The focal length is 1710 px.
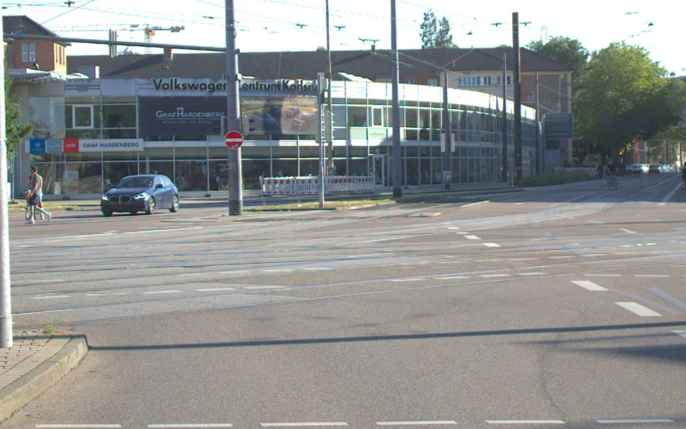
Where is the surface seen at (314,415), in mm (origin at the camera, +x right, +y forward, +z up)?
(-184, 11090, -1297)

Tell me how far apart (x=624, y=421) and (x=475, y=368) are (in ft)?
9.21

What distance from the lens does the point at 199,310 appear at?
1857 centimetres

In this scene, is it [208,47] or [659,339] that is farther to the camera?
[208,47]

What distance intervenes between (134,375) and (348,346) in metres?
2.78

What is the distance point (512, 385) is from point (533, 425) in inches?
80.8

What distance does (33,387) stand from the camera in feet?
37.0

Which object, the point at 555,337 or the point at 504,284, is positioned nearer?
the point at 555,337

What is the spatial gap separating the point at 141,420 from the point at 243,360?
3.62 m

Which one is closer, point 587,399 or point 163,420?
point 163,420

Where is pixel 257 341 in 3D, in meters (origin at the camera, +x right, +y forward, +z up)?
(-0.78, 15.59, -1.15)

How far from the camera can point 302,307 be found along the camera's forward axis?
19.0 meters

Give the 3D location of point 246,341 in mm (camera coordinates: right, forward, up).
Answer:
(-876, 15520, -1148)

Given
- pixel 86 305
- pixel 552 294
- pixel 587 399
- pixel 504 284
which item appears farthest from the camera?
pixel 504 284

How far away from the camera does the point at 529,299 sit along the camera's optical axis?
20.1 metres

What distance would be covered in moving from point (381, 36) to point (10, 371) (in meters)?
44.0

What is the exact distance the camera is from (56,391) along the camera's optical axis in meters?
11.8

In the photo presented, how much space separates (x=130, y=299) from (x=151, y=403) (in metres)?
8.72

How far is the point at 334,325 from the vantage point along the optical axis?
17035 mm

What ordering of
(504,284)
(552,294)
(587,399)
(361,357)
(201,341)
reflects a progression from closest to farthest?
(587,399)
(361,357)
(201,341)
(552,294)
(504,284)

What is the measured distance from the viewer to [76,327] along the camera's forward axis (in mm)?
16861

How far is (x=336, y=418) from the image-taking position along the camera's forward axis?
10967mm

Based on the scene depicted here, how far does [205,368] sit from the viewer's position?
13515mm
